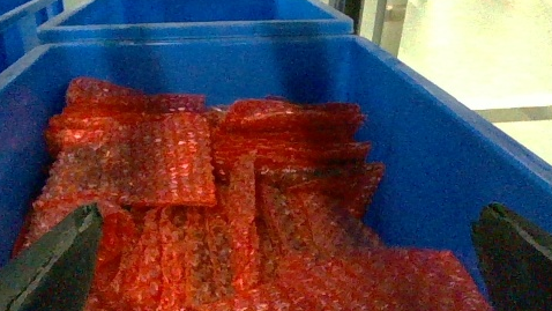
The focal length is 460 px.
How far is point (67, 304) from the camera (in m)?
0.083
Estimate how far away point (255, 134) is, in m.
0.433
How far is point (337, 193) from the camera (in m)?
0.421
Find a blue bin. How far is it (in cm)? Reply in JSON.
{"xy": [173, 10], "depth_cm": 95.1}
